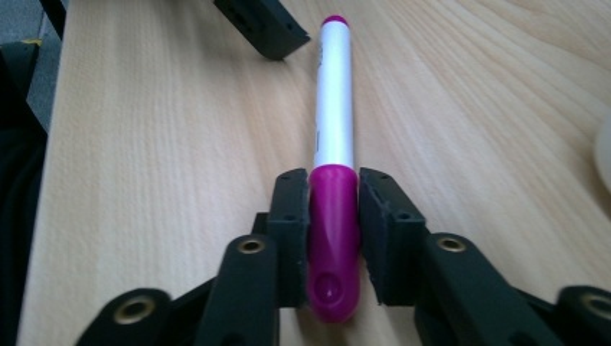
Input: Depth reading at the spot at <51, 69>?
A. 52.8 cm
B. 26.5 cm
C. 104.9 cm
D. 208.6 cm
Output: C
Input: Camera-to-spot at <94, 18> range?
A. 17.4 cm
B. 34.4 cm
C. 68.2 cm
Output: A
Input: Guess how far the spot at <222, 136> is from the lens.
A. 5.1 cm
B. 8.1 cm
C. 13.1 cm
D. 21.0 cm
Output: C
Input: Looking at this photo, is the spot at <297, 234> or the spot at <346, 80> farther from where the picture was taken?
A. the spot at <297, 234>
B. the spot at <346, 80>
Output: B
Input: Distance from camera: which is greater, the spot at <525, 32> or the spot at <117, 199>?
A. the spot at <525, 32>
B. the spot at <117, 199>
Output: A
Input: What distance separates the spot at <525, 32> from the spot at <51, 69>?
A. 65.3 cm
B. 31.7 cm
C. 276.5 cm
D. 134.4 cm
Output: D
